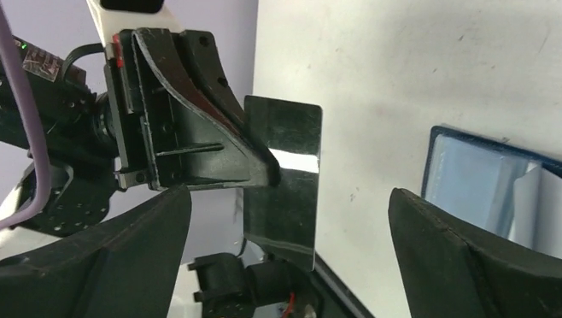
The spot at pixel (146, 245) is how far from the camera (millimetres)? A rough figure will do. 106 millimetres.
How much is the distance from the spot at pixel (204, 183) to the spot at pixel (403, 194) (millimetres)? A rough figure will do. 124 millimetres.
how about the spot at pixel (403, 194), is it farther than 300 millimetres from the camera Nope.
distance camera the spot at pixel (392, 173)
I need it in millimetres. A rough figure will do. 359 millimetres.
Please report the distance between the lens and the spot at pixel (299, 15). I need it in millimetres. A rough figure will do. 528 millimetres.
